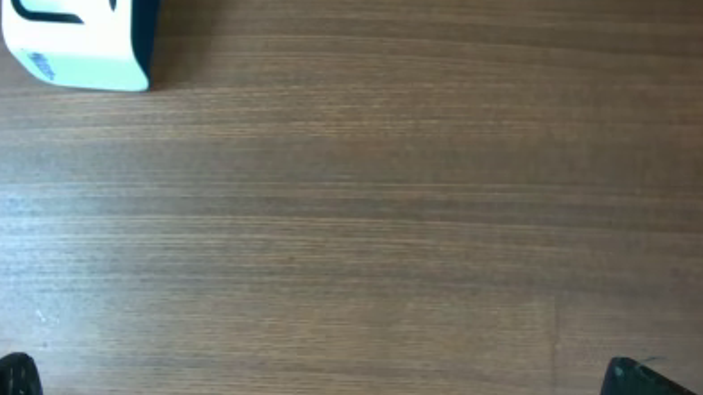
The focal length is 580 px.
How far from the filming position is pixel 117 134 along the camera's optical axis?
0.408 m

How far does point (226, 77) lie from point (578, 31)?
9.89 inches

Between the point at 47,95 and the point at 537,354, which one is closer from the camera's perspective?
the point at 537,354

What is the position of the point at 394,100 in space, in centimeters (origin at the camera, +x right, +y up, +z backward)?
(2.9, 6.8, -40.5)

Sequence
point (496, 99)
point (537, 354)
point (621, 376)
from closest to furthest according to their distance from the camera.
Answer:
point (621, 376) < point (537, 354) < point (496, 99)

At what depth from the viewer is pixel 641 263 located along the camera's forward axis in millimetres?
381

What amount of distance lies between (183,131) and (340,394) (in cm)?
20.8

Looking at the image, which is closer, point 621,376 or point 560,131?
point 621,376

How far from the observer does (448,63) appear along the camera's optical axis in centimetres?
40.9

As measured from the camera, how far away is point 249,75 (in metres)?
0.412

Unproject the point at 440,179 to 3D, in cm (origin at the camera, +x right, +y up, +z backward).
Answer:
(6.0, 1.2, -39.5)

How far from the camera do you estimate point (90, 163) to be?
0.405m

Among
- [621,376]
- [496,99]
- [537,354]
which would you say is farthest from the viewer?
[496,99]

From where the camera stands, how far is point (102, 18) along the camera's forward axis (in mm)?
354

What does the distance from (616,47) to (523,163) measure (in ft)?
0.351

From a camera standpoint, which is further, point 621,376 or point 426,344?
point 426,344

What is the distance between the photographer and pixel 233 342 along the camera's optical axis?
38.1cm

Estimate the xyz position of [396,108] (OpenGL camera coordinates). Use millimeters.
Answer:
(31, 63, -404)

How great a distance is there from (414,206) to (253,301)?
0.407 feet

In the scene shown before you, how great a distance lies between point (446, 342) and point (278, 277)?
0.380 ft

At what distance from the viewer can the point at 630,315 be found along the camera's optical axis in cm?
37.6

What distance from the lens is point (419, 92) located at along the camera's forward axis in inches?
15.97
